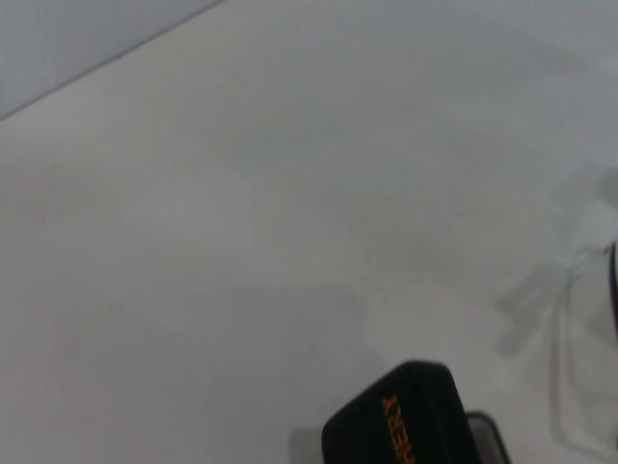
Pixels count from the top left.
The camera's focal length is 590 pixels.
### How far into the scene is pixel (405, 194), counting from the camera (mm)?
426 millimeters

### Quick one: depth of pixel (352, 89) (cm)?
50.2 centimeters

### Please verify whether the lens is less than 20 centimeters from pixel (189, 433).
no

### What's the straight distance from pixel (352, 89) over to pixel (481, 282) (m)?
0.209 meters

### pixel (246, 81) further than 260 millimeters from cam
yes

